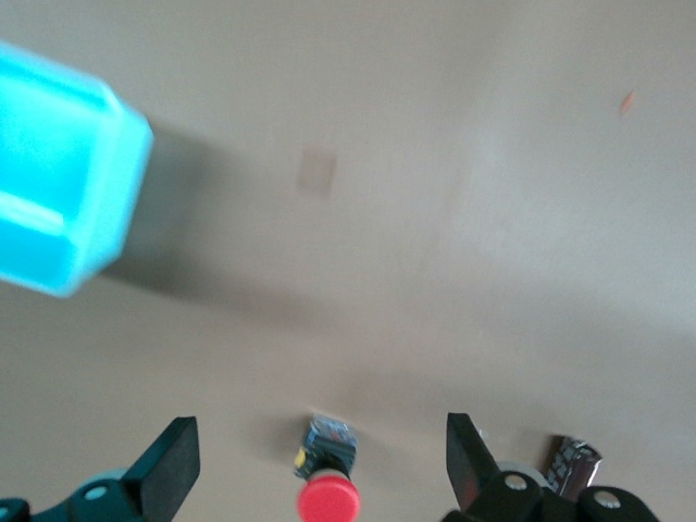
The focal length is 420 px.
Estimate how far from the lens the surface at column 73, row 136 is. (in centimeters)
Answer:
around 26.8 centimeters
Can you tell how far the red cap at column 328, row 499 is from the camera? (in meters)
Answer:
around 0.254 meters
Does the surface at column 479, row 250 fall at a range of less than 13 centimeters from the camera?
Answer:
no
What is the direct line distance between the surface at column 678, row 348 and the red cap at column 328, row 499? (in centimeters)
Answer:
around 30.7 centimeters
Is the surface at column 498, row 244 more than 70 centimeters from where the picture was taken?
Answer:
no
